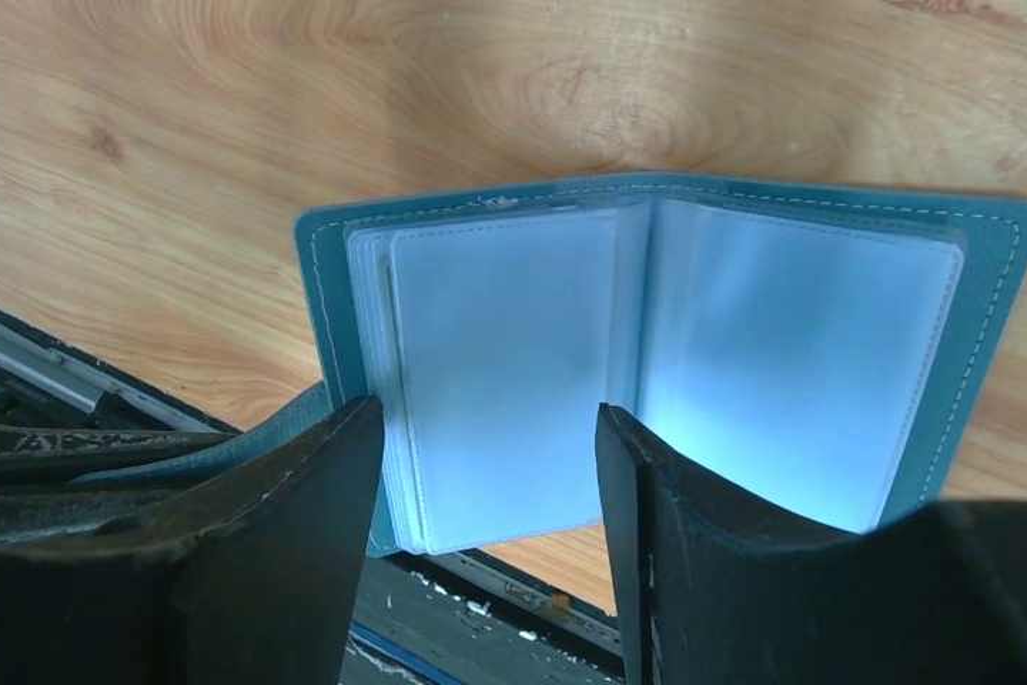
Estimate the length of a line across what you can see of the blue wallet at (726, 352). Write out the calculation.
Real size ≈ 14.6 cm
Edges: (325, 374), (998, 338)
Apparent size = √((998 − 325)² + (374 − 338)²) = 674 px
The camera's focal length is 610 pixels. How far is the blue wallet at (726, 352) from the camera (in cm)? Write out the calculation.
Depth = focal length × real size ÷ apparent size = 610 × 14.6 ÷ 674 = 13.2 cm
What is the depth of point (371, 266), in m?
0.130
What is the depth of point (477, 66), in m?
0.153
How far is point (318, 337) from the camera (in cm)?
13.7
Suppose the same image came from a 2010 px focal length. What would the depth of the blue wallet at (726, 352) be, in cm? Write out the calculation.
Depth = focal length × real size ÷ apparent size = 2010 × 14.6 ÷ 674 = 43.5 cm
